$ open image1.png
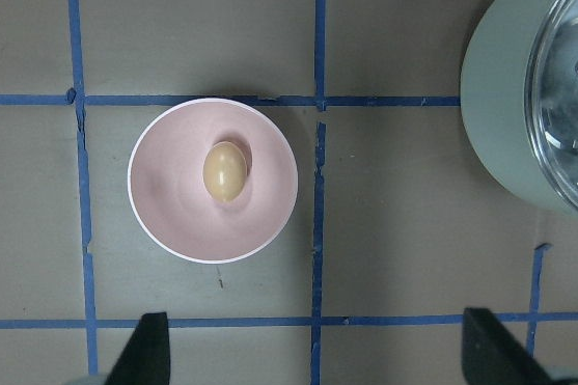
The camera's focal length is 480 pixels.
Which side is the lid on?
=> Right.
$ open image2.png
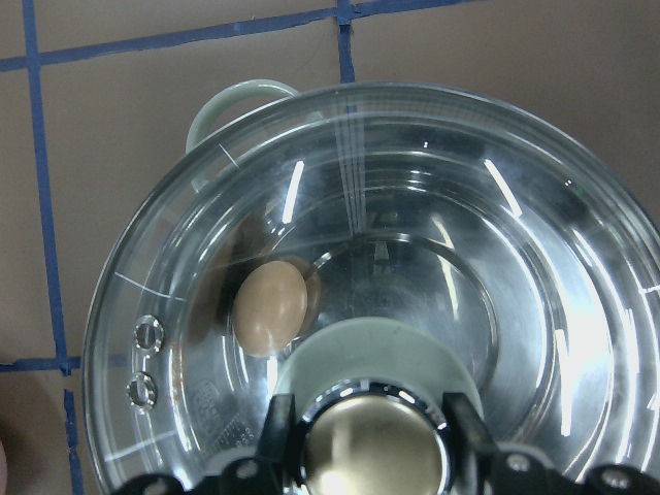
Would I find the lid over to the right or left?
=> Right.
